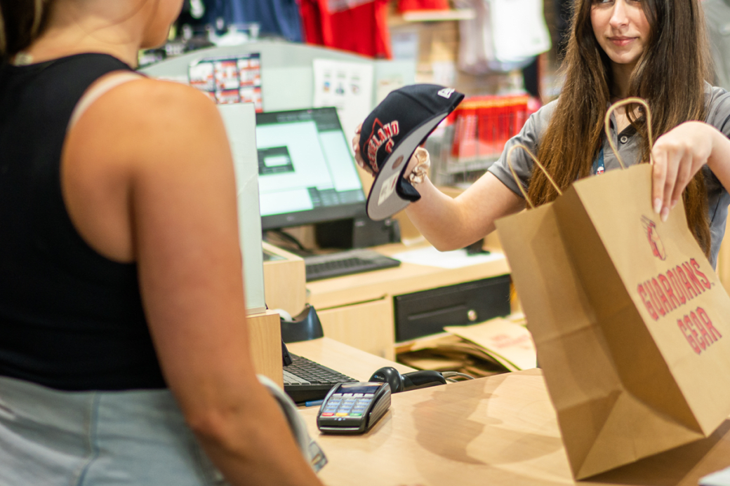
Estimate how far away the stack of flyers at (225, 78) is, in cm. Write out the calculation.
Edge pixels: (189, 82), (261, 82)
Actual size ≈ 23.5 cm
Size in pixels = 261 - 189 = 72 px
Focal length ≈ 1160 px
Distance = focal length * actual size / size in pixels = 1160 * 23.5 / 72 = 378.6 cm
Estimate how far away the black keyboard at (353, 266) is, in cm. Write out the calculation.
Edge pixels: (306, 276), (400, 261)
Actual size ≈ 26.9 cm
Size in pixels = sqrt((400 - 306)^2 + (276 - 261)^2) = 95 px
Distance = focal length * actual size / size in pixels = 1160 * 26.9 / 95 = 328.5 cm
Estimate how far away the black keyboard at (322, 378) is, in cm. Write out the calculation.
Edge pixels: (291, 355), (356, 382)
Actual size ≈ 12.6 cm
Size in pixels = sqrt((356 - 291)^2 + (382 - 355)^2) = 70 px
Distance = focal length * actual size / size in pixels = 1160 * 12.6 / 70 = 208.8 cm
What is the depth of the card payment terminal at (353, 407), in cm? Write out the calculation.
Edge pixels: (320, 407), (389, 407)
Actual size ≈ 10.1 cm
Size in pixels = 389 - 320 = 69 px
Distance = focal length * actual size / size in pixels = 1160 * 10.1 / 69 = 169.8 cm
